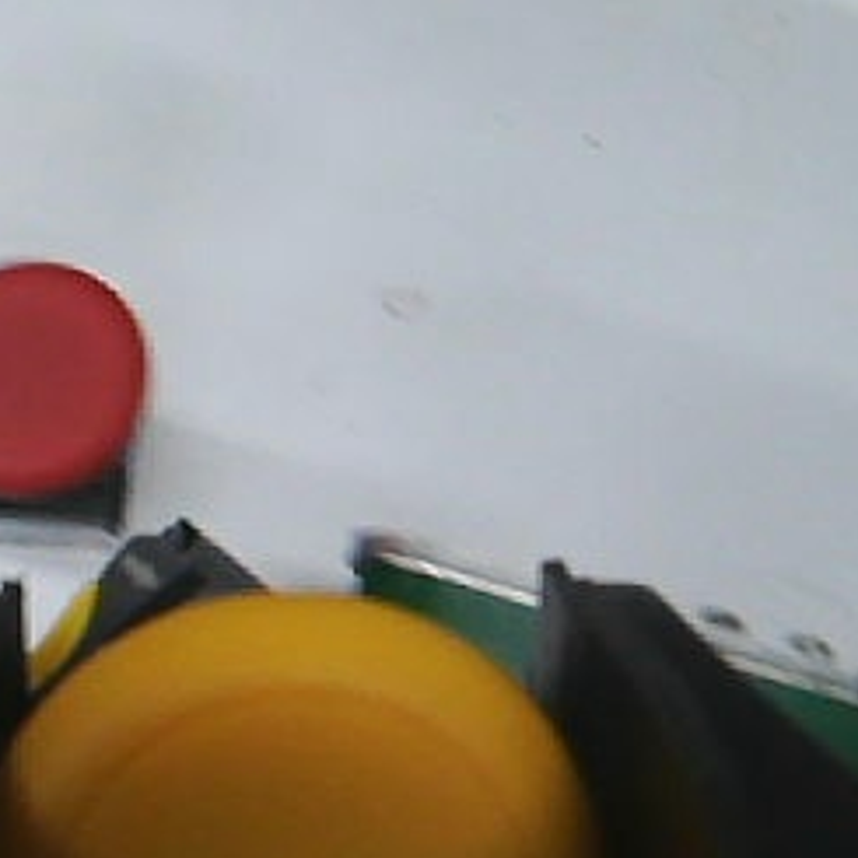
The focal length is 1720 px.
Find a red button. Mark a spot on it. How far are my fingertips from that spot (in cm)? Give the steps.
Where the fingertips would meet: at (266, 801), depth ≈ 11.6 cm
Red button: at (26, 372), depth ≈ 26.1 cm
Ahead = object depth − fingertip depth = 26.1 − 11.6 = 14.5 cm
Right of the fingertips ≈ -3.7 cm
Down from the fingertips ≈ -2.4 cm
Total distance = √(ahead² + right² + down²) = √(14.5² + (-3.7)² + (-2.4)²) = 15.2 cm
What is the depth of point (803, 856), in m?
0.077
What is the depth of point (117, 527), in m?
0.310
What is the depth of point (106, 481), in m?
0.295
